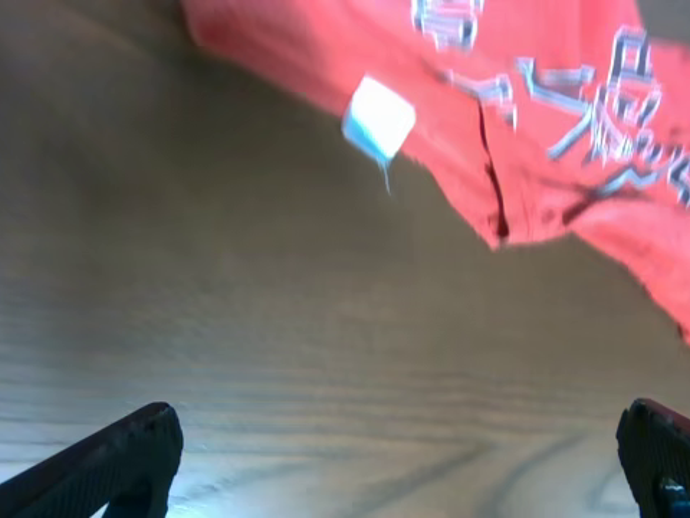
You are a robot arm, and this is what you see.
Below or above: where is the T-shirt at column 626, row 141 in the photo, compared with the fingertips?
above

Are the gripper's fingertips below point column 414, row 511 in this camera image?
no

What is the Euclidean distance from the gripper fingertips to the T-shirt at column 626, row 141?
14 in

